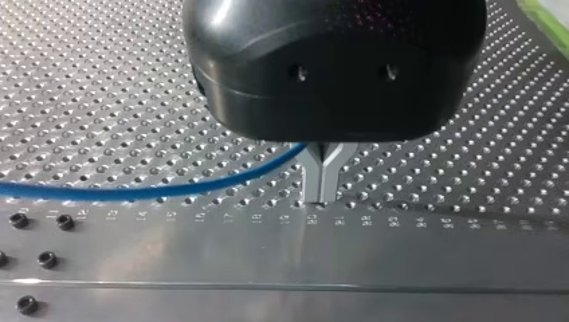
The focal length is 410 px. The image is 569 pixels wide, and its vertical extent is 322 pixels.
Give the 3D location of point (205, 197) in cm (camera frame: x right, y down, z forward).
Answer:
(-6.2, 1.8, 30.3)

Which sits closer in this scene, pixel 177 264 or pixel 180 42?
pixel 177 264

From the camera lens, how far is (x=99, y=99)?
0.381m

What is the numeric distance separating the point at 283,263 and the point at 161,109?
19.7 centimetres

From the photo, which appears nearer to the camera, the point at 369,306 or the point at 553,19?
the point at 369,306

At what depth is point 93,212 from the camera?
28.5 centimetres

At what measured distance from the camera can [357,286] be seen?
0.257 m

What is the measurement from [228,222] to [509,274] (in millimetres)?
192

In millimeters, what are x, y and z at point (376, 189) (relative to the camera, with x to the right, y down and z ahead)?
(69, 13, 320)

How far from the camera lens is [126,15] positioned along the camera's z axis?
0.509 meters

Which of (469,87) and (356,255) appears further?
(469,87)

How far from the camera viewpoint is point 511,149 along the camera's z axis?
369 mm

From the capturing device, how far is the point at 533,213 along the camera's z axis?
1.026ft

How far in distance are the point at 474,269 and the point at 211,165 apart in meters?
0.206

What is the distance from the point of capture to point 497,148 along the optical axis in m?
0.369

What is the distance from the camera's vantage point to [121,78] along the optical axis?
1.337 ft

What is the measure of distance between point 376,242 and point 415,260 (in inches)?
1.10
